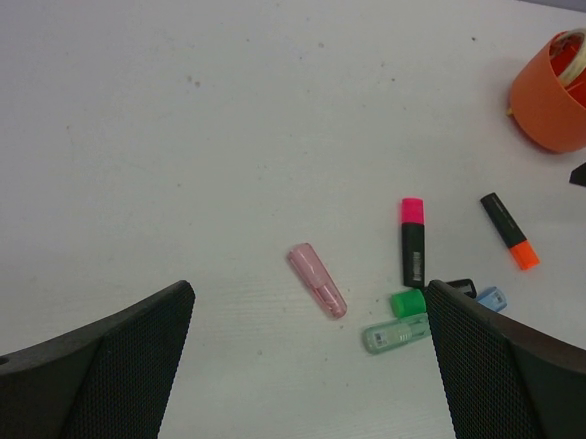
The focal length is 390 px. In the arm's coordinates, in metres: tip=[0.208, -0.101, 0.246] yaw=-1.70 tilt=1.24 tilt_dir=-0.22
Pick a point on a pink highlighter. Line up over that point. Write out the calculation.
Pink highlighter: pixel (303, 257)
Going straight down, the gripper lands at: (251, 364)
Gap right in the picture ~ 0.045 m
Gap up in the picture ~ 0.108 m
Picture right, in the arm's axes = (cos(yaw), sin(yaw)) = (cos(-1.70), sin(-1.70)) = (-0.129, -0.992)
Picture up, in the arm's axes = (-sin(yaw), cos(yaw)) = (0.992, -0.129)
Move = gap right * picture right + gap up * picture up = 0.045 * (-0.129, -0.992) + 0.108 * (0.992, -0.129) = (0.101, -0.059) m
Goal = tip + move = (0.208, -0.101) + (0.101, -0.059) = (0.309, -0.160) m
Distance to move = sqrt(0.101**2 + (-0.059)**2) = 0.117 m
Lined up to begin with (within 0.02 m)? 0.117 >= 0.02, so no
